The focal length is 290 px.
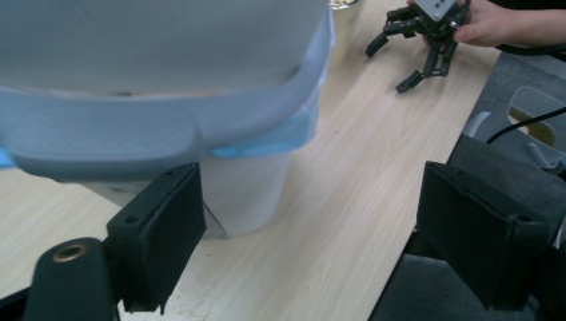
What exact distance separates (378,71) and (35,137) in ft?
1.523

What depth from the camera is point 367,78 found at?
0.469 m

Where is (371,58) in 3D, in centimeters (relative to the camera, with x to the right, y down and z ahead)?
(15.0, -17.3, 48.9)

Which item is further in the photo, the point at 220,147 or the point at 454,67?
the point at 454,67

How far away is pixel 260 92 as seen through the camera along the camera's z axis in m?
0.132

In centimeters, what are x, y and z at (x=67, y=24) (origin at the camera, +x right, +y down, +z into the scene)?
(-7.7, -4.9, 10.3)

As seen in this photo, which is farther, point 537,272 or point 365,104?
point 365,104

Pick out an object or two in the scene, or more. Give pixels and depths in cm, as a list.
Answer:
- white bin [167,80]: 13.1 cm

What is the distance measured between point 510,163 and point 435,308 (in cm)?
26.9

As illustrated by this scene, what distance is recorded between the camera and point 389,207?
376mm

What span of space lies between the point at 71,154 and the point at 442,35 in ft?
1.508

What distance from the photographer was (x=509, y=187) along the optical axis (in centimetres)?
44.9

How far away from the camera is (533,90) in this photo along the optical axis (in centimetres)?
89.3

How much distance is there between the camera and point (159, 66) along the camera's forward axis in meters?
0.123

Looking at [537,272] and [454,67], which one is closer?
[537,272]

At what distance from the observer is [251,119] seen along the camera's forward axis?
0.418ft

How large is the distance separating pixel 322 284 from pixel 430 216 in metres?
0.268

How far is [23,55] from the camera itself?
4.39 inches
